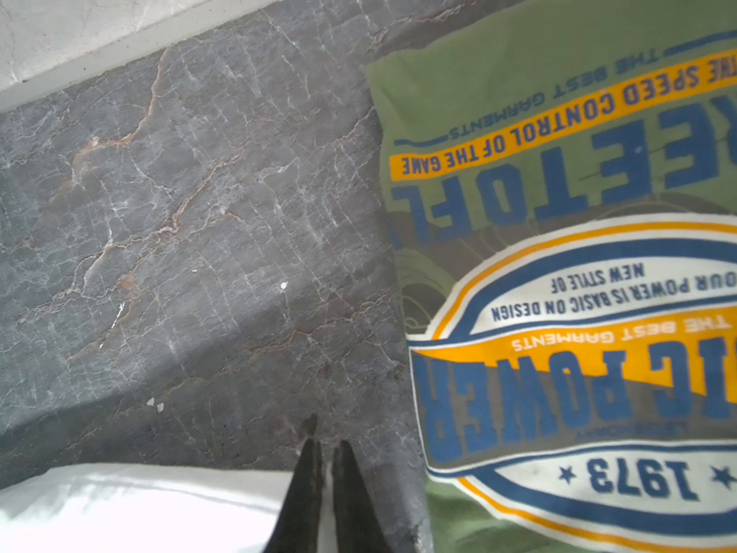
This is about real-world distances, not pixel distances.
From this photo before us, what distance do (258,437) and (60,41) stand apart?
10.45 inches

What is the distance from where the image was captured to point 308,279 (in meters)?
0.176

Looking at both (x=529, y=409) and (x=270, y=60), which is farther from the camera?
(x=270, y=60)

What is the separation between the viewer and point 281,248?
6.99 inches

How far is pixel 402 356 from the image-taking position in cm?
17.3

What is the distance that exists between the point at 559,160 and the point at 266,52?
0.168 meters

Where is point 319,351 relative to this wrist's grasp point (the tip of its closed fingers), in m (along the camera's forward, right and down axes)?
(0.081, -0.016, -0.010)

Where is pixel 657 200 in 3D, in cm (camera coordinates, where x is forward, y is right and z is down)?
(13.5, 11.1, -2.8)

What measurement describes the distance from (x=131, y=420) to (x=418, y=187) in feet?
0.702

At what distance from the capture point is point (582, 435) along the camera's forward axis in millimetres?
144

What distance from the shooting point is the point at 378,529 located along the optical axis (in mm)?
62

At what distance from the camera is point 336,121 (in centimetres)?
17.8

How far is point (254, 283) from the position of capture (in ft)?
0.583

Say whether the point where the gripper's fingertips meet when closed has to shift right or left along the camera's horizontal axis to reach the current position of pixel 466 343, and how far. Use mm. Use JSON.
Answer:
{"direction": "right", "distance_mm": 54}

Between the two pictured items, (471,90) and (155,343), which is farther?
(155,343)

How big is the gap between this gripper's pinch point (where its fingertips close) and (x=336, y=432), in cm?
8.5

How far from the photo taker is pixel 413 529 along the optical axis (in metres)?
0.170

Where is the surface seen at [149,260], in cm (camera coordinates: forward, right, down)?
(18.2, -14.0, -1.0)

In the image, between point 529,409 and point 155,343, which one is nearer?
point 529,409

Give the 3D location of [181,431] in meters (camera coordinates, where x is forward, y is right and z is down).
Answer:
(0.177, -0.114, 0.089)

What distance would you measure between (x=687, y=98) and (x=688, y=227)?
0.045 m

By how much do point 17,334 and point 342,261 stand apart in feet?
0.754

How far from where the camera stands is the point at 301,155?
17.9 cm

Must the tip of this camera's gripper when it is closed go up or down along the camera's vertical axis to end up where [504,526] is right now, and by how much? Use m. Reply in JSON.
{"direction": "down", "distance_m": 0.050}

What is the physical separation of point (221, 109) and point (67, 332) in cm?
17.0
